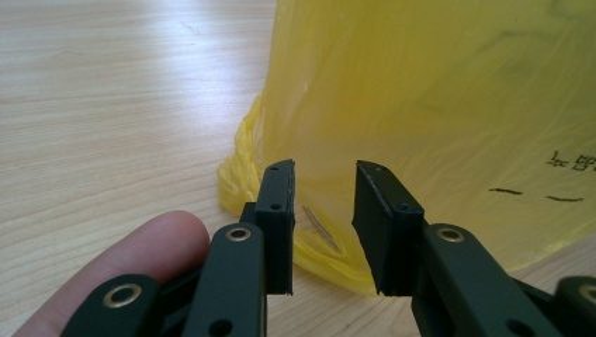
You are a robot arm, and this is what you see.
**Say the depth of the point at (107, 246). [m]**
about 0.145 meters

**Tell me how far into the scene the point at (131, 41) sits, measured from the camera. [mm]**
about 275 millimeters

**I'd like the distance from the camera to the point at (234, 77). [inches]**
about 10.2 inches

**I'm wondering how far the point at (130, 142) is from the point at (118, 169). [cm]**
about 2.3 centimeters

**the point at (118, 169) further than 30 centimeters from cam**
no

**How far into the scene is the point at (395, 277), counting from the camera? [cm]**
about 8.0 centimeters

